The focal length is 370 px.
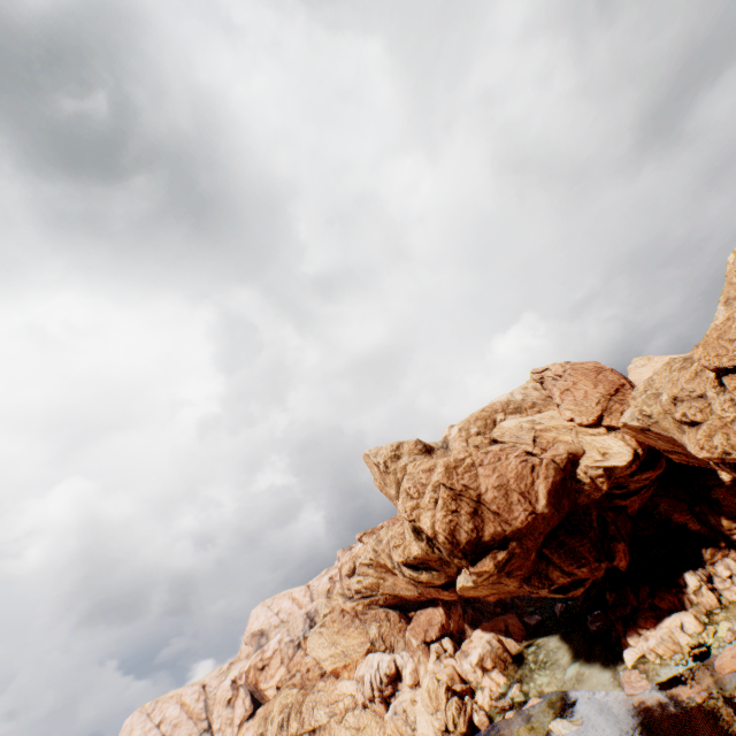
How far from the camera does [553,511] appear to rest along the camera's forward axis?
46969 millimetres

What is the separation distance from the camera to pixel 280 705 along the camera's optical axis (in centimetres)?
7975

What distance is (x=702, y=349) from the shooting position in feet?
97.6

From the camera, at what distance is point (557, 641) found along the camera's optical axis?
6406 cm

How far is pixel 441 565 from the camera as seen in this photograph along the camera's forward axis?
221ft

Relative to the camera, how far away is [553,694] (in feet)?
181

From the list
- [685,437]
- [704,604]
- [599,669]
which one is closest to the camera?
[685,437]

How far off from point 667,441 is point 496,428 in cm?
2237

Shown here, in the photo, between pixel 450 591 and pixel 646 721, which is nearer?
pixel 646 721

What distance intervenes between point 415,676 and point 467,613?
56.8 feet

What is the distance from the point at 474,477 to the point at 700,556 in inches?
1375

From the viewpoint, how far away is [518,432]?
57031 mm

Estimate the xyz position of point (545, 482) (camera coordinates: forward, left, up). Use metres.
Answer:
(47.09, -22.74, -14.64)

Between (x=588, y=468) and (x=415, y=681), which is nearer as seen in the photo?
(x=588, y=468)

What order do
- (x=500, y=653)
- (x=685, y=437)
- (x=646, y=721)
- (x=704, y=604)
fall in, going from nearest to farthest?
(x=685, y=437)
(x=646, y=721)
(x=704, y=604)
(x=500, y=653)

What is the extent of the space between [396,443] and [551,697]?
43085 millimetres

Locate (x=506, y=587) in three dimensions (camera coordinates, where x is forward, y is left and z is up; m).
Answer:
(65.50, -24.66, -38.99)

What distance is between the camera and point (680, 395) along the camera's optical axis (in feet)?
113

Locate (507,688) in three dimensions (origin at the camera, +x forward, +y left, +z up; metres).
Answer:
(60.75, -23.07, -52.87)

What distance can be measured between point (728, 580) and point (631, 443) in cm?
2151

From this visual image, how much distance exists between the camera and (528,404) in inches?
2576

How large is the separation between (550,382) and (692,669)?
4077 cm

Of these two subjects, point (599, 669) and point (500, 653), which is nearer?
point (599, 669)
